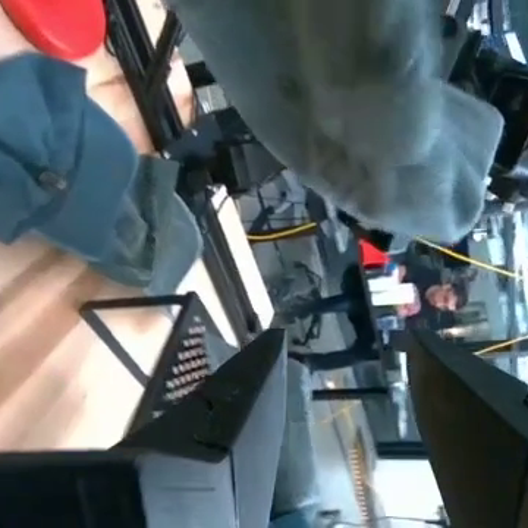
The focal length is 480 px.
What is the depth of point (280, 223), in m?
3.395
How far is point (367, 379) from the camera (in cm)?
393.6
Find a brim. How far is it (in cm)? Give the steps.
Location: (79, 229)
Opposite edges: (69, 250), (116, 124)
Apparent size = √((116 - 69)² + (250 - 124)²) = 134 px
Real size ≈ 15.8 cm
Distance = focal length × real size / apparent size = 480 × 15.8 / 134 = 56.6 cm
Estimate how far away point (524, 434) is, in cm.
6.1
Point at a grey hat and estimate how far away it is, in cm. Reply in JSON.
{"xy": [33, 167], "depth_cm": 48.6}
